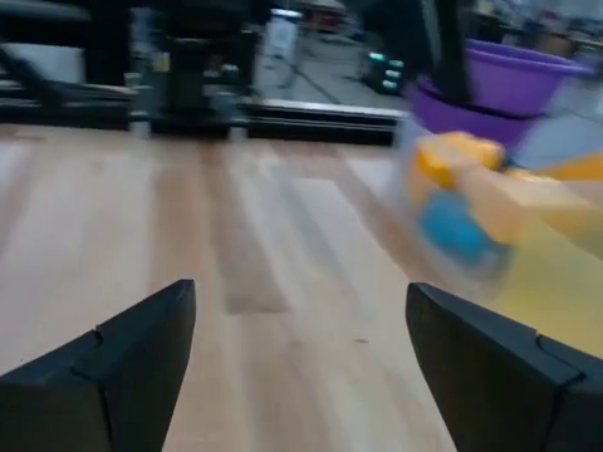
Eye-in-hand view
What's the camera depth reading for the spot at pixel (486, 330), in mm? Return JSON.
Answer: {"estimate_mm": 79}
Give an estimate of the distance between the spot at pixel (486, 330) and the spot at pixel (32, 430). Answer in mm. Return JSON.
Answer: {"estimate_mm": 74}
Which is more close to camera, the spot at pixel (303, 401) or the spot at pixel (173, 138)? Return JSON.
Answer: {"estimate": "spot at pixel (303, 401)"}
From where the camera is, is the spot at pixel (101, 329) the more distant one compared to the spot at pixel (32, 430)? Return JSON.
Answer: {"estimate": true}
